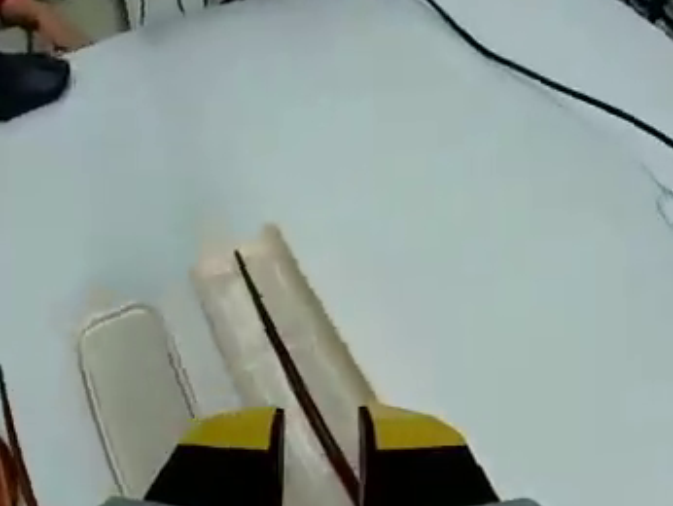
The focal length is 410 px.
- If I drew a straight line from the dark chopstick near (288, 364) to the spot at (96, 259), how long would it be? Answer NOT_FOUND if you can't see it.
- 13.7 centimetres
